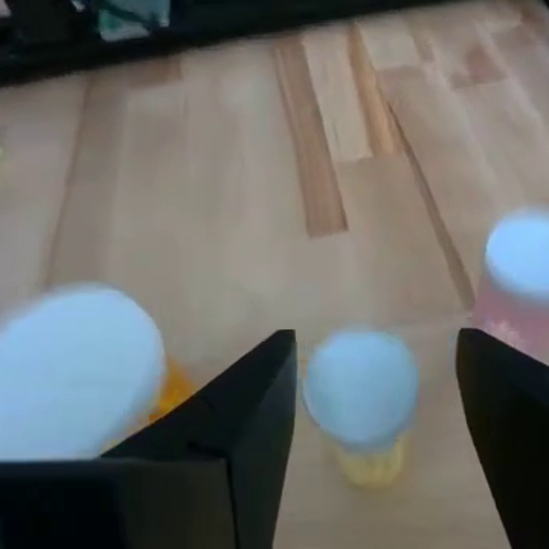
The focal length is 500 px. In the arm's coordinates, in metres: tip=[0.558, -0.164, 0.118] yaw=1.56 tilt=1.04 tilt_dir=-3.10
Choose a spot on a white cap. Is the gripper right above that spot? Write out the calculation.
White cap: at (61, 375)
Where the gripper would land: (393, 492)
Offset right in the image ~ -0.072 m
Offset up in the image ~ -0.004 m
Image right, in the arm's axes = (cos(yaw), sin(yaw)) = (cos(1.56), sin(1.56)) = (0.011, 1.000)
Image up, in the arm's axes = (-sin(yaw), cos(yaw)) = (-1.000, 0.011)
Move = offset right * image right + offset up * image up = -0.072 * (0.011, 1.000) + (-0.004) * (-1.000, 0.011) = (0.003, -0.072) m
Goal = tip + move = (0.558, -0.164) + (0.003, -0.072) = (0.561, -0.236) m
Length of the move = sqrt(0.003**2 + (-0.072)**2) = 0.072 m
Lined up (within 0.02 m)? 0.072 >= 0.02, so no
